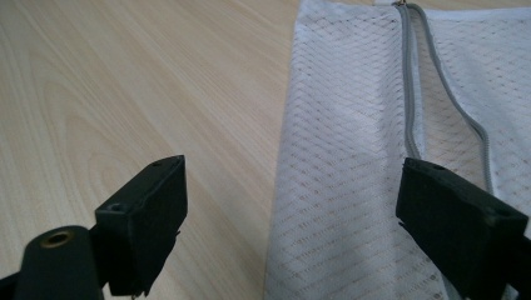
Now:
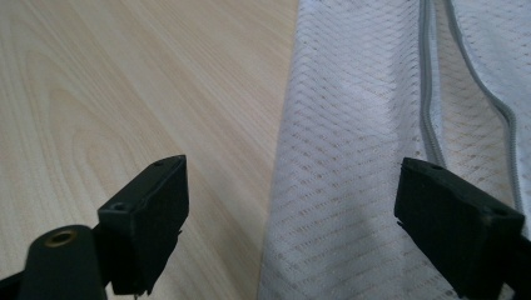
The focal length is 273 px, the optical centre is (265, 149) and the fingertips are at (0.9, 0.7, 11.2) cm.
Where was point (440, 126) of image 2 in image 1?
[423, 145]
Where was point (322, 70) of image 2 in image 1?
[316, 94]
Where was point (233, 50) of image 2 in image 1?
[235, 77]
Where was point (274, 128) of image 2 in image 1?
[274, 148]
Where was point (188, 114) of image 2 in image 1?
[194, 137]
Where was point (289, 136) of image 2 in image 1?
[288, 156]
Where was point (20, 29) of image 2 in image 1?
[38, 61]
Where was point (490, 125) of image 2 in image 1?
[468, 142]
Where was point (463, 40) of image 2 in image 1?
[442, 65]
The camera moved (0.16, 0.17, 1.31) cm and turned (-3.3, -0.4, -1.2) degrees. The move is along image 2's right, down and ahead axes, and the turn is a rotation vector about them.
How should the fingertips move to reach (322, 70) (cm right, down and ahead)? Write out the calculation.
Same point in image 1: (316, 94)
Lens distortion: small
Corrected for the turn = (316, 94) rotated by (3.3, 0.4, 1.2) degrees = (320, 78)
Shift in y = 78 - 70 = 8 px, too small to triangulate
Depth by eye: about 15.8 cm
Right of the camera = (x - centre x) * depth / focal length = (322 - 265) * 15.8 / 273 = 3.3 cm
Down from the camera = (y - centre y) * depth / focal length = (70 - 149) * 15.8 / 273 = -4.6 cm
From the fingertips = (right, down, depth) - fingertips = (3.3, -4.6, 15.8) - (0.9, 0.7, 11.2) = (2.4, -5.3, 4.6) cm
Is that point where the fingertips would close? no
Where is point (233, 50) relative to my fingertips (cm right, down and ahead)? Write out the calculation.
Same point in image 1: (235, 77)
Lens distortion: small
Corrected for the turn = (235, 77) rotated by (3.3, 0.4, 1.2) degrees = (238, 59)
Shift in y = 59 - 50 = 9 px, too small to triangulate
Depth by eye: about 17.1 cm
Right of the camera = (x - centre x) * depth / focal length = (233 - 265) * 17.1 / 273 = -2.0 cm
Down from the camera = (y - centre y) * depth / focal length = (50 - 149) * 17.1 / 273 = -6.2 cm
From the fingertips = (right, down, depth) - fingertips = (-2.0, -6.2, 17.1) - (0.9, 0.7, 11.2) = (-2.9, -6.9, 5.9) cm
Is that point where the fingertips would close? no
